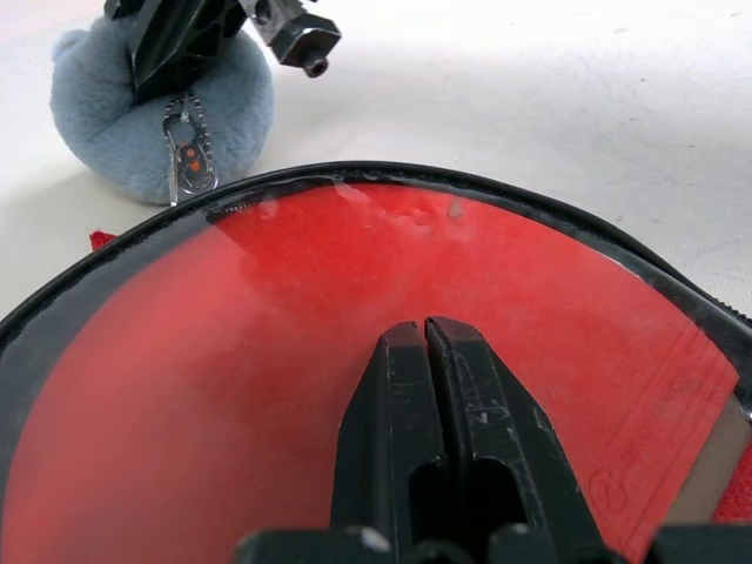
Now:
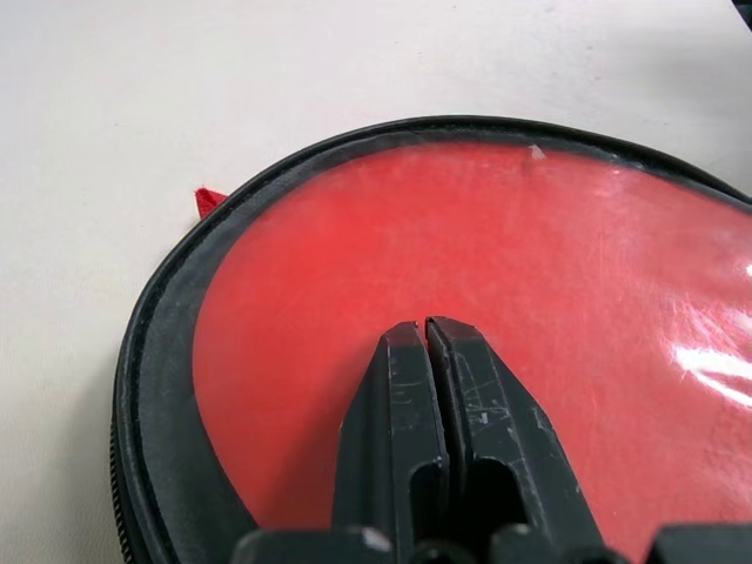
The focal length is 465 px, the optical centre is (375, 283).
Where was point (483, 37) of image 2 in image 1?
[520, 63]
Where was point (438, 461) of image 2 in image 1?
on the gripper
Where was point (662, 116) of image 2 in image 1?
[695, 169]
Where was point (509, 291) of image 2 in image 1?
hidden
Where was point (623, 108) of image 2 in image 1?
[651, 155]
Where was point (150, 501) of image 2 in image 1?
on the gripper
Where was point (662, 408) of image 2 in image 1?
hidden
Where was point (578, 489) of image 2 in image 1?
on the gripper
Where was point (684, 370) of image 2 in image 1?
hidden
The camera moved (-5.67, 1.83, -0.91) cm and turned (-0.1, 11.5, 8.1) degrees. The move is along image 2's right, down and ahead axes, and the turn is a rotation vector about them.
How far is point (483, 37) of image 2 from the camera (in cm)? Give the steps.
Same point in image 1: (520, 63)
Lens distortion: small
Without the rotation = (520, 63) rotated by (0.1, -11.5, -8.1) degrees = (392, 58)
Disparity in x = 392 - 483 = -91 px
Pixels from centre = 392 - 375 = 17 px
Depth = (focal length * move right - pixels from centre * move ahead) / disparity = (465 * (-5.67) - 17 * (-0.91)) / (-91) = (-2636.55 - (-15.47)) / (-91) = -2621.08 / (-91) = 28.8 cm
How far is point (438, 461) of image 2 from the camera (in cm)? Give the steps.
Same point in image 1: it moves with the camera, so can't triangulate
Estimated depth: about 6.0 cm
